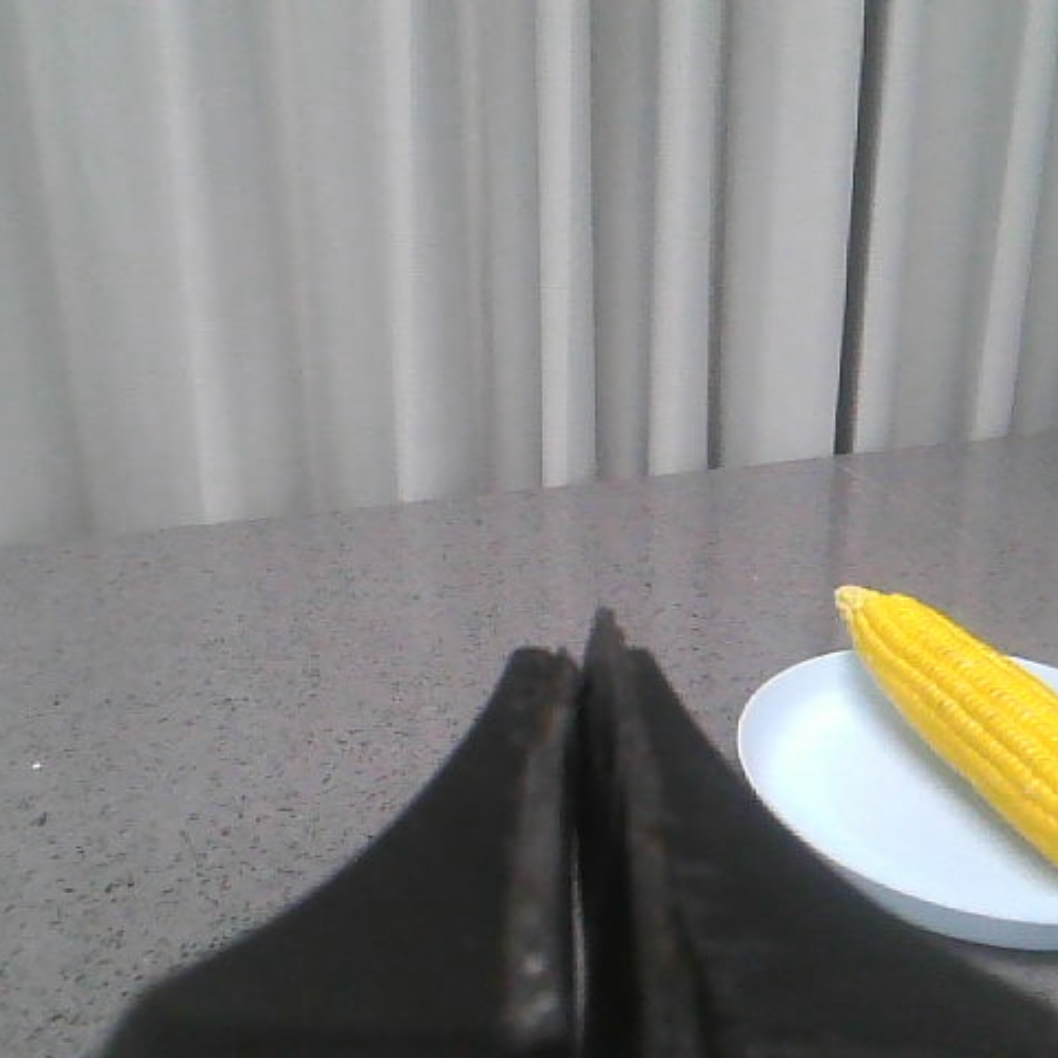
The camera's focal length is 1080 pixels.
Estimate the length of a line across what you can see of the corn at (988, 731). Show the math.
Physical span ~ 4.8 cm
Edges: (955, 767), (1038, 678)
Span in pixels = sqrt((1038 - 955)**2 + (767 - 678)**2) = 122 px
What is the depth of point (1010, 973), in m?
0.348
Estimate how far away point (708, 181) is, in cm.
77.9
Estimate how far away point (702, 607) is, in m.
0.603
